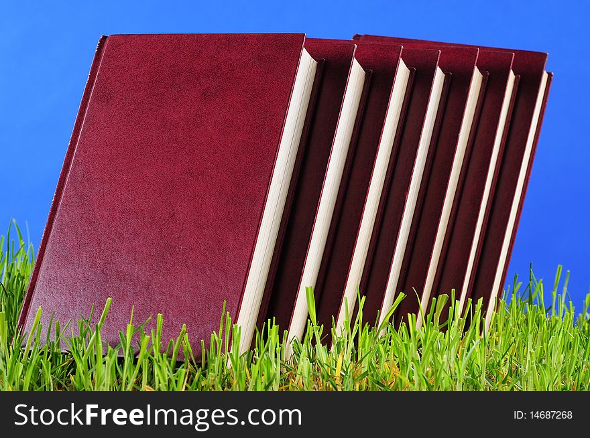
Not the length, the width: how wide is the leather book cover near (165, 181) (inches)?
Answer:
6.0 in or so.
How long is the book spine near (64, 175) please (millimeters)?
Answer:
Roughly 231 mm.
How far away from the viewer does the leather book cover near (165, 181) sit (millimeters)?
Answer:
That's 730 mm.
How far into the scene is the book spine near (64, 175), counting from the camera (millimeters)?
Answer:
I'd estimate 762 mm.
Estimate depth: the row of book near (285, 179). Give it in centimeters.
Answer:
Maybe 73.1 cm.
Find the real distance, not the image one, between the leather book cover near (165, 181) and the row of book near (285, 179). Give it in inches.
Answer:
Looks like 3.5 in.
